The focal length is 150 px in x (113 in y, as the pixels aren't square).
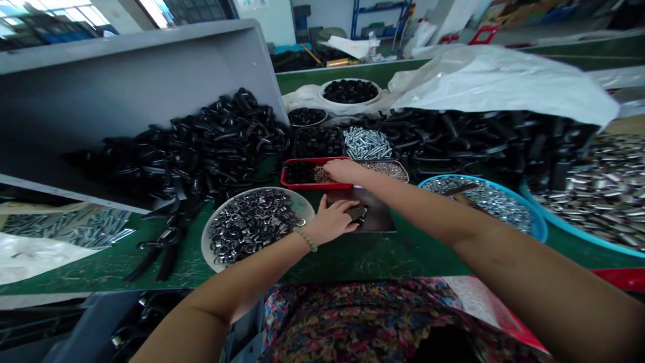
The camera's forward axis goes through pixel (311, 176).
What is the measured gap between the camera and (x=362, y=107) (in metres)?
0.600

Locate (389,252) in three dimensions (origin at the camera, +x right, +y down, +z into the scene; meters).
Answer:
(0.169, 0.218, 0.335)

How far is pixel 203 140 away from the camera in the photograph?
50.8cm

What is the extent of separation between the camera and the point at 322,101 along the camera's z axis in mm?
667

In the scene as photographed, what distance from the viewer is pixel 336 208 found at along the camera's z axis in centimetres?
34.5

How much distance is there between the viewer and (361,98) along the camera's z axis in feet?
2.119

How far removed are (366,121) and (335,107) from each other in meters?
0.187

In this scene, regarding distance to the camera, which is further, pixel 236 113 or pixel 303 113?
pixel 303 113

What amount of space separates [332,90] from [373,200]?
678 mm

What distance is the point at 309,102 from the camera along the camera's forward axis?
654mm

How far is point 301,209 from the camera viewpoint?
43.0cm

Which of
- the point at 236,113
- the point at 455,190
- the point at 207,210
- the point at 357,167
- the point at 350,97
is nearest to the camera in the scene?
the point at 357,167

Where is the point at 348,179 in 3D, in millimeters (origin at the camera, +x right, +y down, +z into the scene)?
(86, 8, 359)

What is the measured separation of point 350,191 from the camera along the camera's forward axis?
17.61 inches

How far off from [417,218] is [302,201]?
0.875 ft

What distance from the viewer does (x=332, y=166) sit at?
393 mm

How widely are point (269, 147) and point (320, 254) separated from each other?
0.468 meters

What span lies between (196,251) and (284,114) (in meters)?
0.623

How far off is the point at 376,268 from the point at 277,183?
14.53 inches

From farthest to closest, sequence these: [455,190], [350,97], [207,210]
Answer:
1. [350,97]
2. [207,210]
3. [455,190]

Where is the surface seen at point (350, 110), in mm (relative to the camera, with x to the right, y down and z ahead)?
(152, -341, 603)

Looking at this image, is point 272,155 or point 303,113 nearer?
point 272,155

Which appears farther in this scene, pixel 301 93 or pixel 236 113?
pixel 301 93
